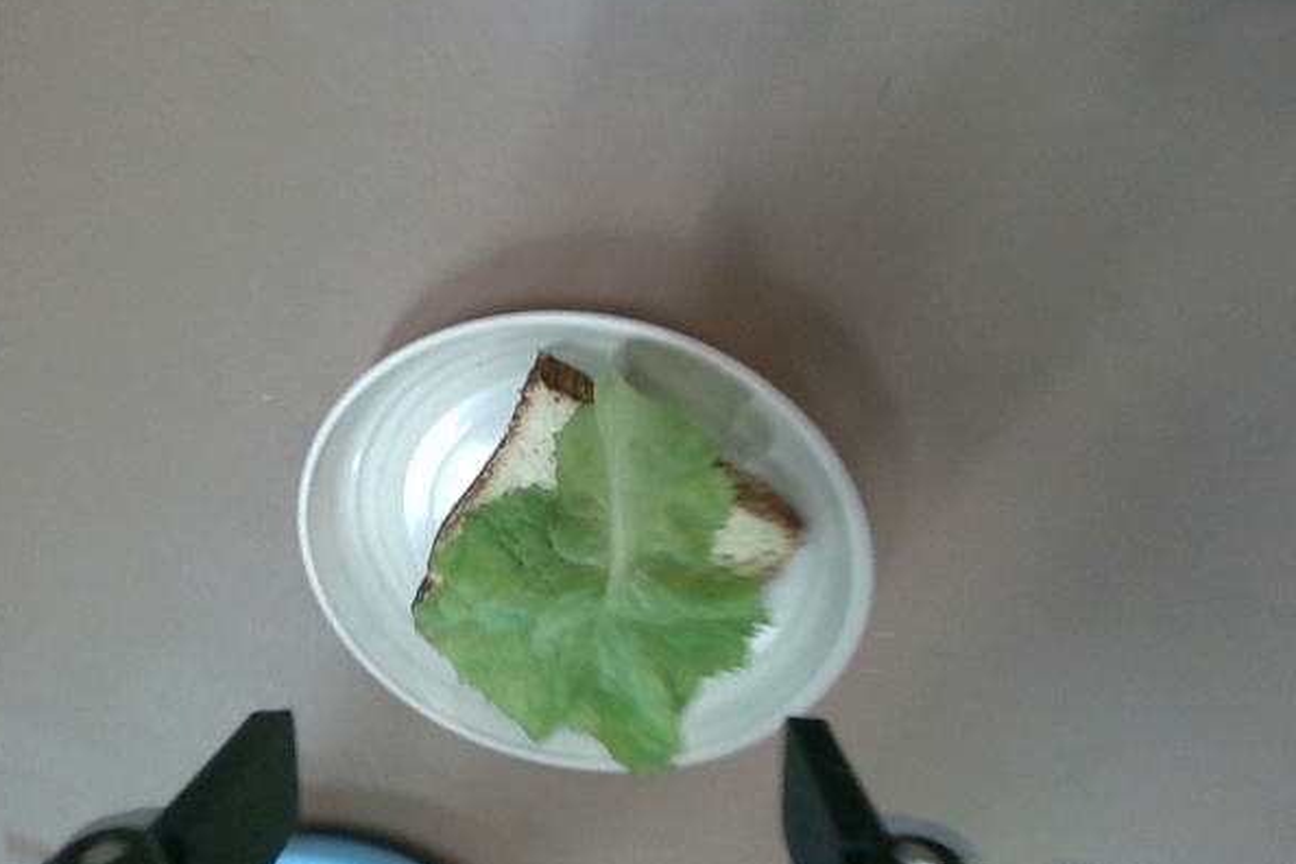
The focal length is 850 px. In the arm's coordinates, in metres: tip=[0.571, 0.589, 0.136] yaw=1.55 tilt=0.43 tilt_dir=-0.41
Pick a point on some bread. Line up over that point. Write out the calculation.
Bread: pixel (533, 437)
Where the gripper would land: (612, 496)
Error right in the image ≈ -0.033 m
Error up in the image ≈ -0.006 m (as if seen from straight overhead; perspective puts the point's pixel above the landing spot)
Image right, in the arm's axes = (cos(yaw), sin(yaw)) = (cos(1.55), sin(1.55)) = (0.021, 1.000)
Image up, in the arm's axes = (-sin(yaw), cos(yaw)) = (-1.000, 0.021)
Move = error right × image right + error up × image up = -0.033 × (0.021, 1.000) + (-0.006) × (-1.000, 0.021) = (0.005, -0.033) m
New position = tip + move = (0.571, 0.589) + (0.005, -0.033) = (0.576, 0.556) m
Distance to move = √(0.005² + (-0.033)²) = 0.033 m
Lined up already (within 0.02 m)? 0.033 ≥ 0.02, so no
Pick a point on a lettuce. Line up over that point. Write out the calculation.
Lettuce: pixel (598, 603)
Where the gripper would land: (612, 496)
Error right in the image ≈ -0.002 m
Error up in the image ≈ -0.028 m
Image right, in the arm's axes = (cos(yaw), sin(yaw)) = (cos(1.55), sin(1.55)) = (0.021, 1.000)
Image up, in the arm's axes = (-sin(yaw), cos(yaw)) = (-1.000, 0.021)
Move = error right × image right + error up × image up = -0.002 × (0.021, 1.000) + (-0.028) × (-1.000, 0.021) = (0.028, -0.003) m
New position = tip + move = (0.571, 0.589) + (0.028, -0.003) = (0.599, 0.586) m
Distance to move = √(0.028² + (-0.003)²) = 0.028 m
Lined up already (within 0.02 m)? 0.028 ≥ 0.02, so no
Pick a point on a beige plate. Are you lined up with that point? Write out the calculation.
Beige plate: pixel (367, 533)
Where the gripper would land: (612, 496)
Error right in the image ≈ -0.099 m
Error up in the image ≈ -0.055 m
Image right, in the arm's axes = (cos(yaw), sin(yaw)) = (cos(1.55), sin(1.55)) = (0.021, 1.000)
Image up, in the arm's axes = (-sin(yaw), cos(yaw)) = (-1.000, 0.021)
Move = error right × image right + error up × image up = -0.099 × (0.021, 1.000) + (-0.055) × (-1.000, 0.021) = (0.053, -0.100) m
New position = tip + move = (0.571, 0.589) + (0.053, -0.100) = (0.624, 0.489) m
Distance to move = √(0.053² + (-0.100)²) = 0.113 m
Lined up (within 0.02 m)? 0.113 ≥ 0.02, so no
